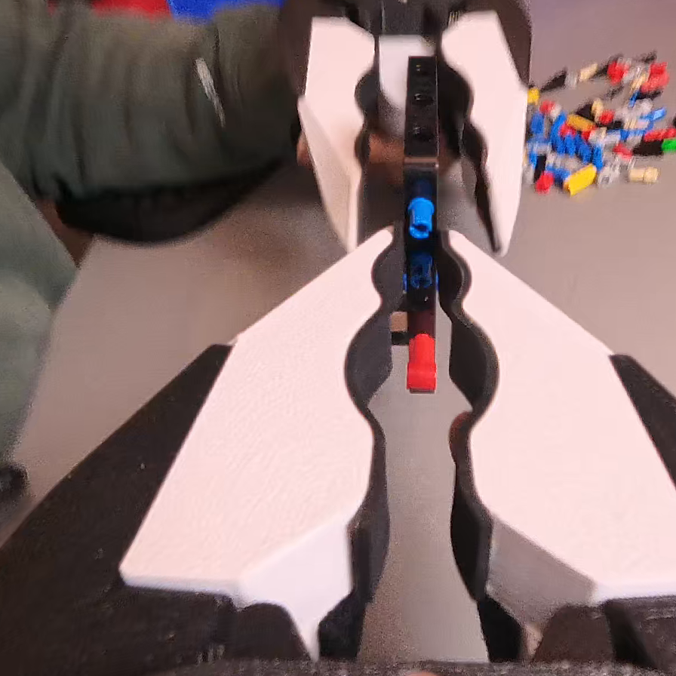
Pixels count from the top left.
Next, the distance between the spot at pixel 584,245 and the spot at pixel 234,431. (in cm) Leave out the unit.
=> 22.0
Determine whether the spot at pixel 327,347 is positioned at a distance of less than 4 cm from the camera. Reply YES or NO.
=> NO.
the spot at pixel 149,80 vs the spot at pixel 167,600, which is further away
=> spot at pixel 149,80
The spot at pixel 234,431 vs the spot at pixel 584,245: is the first one nearer the camera? Reply YES or NO.
=> YES.
Check: the spot at pixel 664,324 nearer than 50 cm to camera? Reply YES or NO.
=> YES.
From the camera, how far is the spot at pixel 305,20, in cm? Leave out the unit.
=> 23.1
